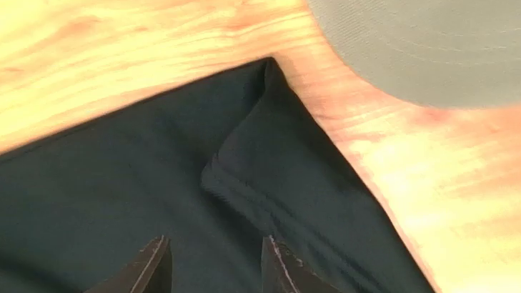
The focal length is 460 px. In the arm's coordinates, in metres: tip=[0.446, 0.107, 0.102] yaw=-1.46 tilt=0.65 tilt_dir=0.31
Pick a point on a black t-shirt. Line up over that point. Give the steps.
Black t-shirt: at (209, 166)
Going straight down, the gripper lands at: (243, 188)
Offset right in the picture ≈ -0.017 m
Offset up in the picture ≈ 0.011 m
Picture right, in the arm's axes = (cos(yaw), sin(yaw)) = (cos(-1.46), sin(-1.46)) = (0.111, -0.994)
Picture up, in the arm's axes = (-sin(yaw), cos(yaw)) = (0.994, 0.111)
Move = offset right × picture right + offset up × picture up = -0.017 × (0.111, -0.994) + 0.011 × (0.994, 0.111) = (0.009, 0.018) m
Target = tip + move = (0.446, 0.107) + (0.009, 0.018) = (0.455, 0.125) m
Distance to move = √(0.009² + 0.018²) = 0.02012 m
Lined up before moving (within 0.02 m)? 0.02012 ≥ 0.02, so no
